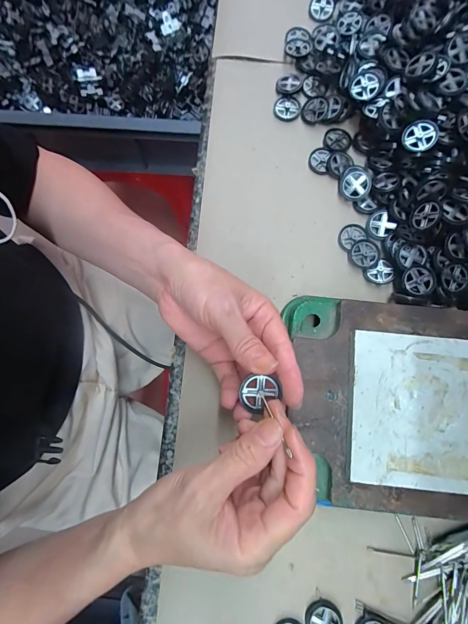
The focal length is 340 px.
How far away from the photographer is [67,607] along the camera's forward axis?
8.24 inches

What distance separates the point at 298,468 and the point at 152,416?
0.38 m

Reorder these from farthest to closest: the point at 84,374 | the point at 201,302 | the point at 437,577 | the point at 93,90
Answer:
1. the point at 93,90
2. the point at 84,374
3. the point at 437,577
4. the point at 201,302

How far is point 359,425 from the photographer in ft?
0.78

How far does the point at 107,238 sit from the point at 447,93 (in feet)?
1.05

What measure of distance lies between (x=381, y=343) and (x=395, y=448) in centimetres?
7.4

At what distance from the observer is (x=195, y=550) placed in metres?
0.18

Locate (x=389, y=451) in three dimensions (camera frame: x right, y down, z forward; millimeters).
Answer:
(108, 98, 234)

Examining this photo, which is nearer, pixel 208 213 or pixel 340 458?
pixel 340 458

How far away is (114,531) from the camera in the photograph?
0.20 meters

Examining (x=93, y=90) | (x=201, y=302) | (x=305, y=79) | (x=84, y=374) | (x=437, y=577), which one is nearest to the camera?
(x=201, y=302)

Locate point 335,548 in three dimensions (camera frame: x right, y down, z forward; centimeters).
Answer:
(8.2, 19.1, 26.7)

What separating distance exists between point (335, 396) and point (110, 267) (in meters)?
0.21

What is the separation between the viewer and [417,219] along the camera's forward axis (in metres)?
0.30

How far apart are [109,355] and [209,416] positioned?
18.9 centimetres

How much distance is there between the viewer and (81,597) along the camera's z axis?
0.20 meters

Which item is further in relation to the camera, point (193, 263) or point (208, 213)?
point (208, 213)

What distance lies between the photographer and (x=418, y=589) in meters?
0.26

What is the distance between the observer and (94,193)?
0.30 m

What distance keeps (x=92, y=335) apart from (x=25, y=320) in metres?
0.08

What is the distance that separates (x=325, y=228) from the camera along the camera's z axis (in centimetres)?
32.4

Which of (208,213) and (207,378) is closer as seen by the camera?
(207,378)

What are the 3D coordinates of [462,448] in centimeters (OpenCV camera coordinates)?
(15.9, 9.6, 23.4)
